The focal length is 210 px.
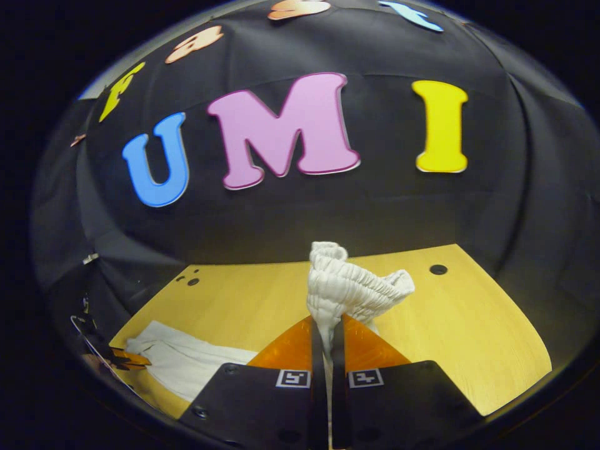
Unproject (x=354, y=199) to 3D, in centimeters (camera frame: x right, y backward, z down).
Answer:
(14.9, -53.9, -8.1)

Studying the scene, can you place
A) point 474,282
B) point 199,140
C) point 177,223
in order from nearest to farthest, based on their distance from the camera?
point 474,282, point 199,140, point 177,223

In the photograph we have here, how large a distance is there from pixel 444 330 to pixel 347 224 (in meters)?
0.423

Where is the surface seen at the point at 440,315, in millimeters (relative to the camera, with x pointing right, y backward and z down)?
(299, -313, 226)

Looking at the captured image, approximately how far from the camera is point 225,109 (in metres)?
0.425

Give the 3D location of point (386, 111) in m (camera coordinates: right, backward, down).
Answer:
(0.204, -0.393, -0.327)

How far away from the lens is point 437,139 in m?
0.399

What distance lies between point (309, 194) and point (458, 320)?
52.0 centimetres

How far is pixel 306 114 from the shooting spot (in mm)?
423

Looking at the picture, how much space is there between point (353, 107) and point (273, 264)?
62.1cm

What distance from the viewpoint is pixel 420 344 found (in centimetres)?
26.3

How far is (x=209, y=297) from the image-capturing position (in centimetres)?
57.8

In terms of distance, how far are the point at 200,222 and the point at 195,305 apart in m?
0.315

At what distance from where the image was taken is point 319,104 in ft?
1.324

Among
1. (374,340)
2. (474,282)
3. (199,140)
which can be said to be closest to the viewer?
(374,340)

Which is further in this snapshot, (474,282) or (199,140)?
(199,140)

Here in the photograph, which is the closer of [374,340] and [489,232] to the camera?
[374,340]

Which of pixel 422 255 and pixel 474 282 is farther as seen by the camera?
pixel 422 255

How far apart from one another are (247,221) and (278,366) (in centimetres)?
57.2

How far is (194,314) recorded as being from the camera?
19.54 inches

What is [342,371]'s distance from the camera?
0.226ft

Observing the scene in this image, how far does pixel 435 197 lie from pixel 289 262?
1.802 feet

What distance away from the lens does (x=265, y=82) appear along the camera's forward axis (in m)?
0.378
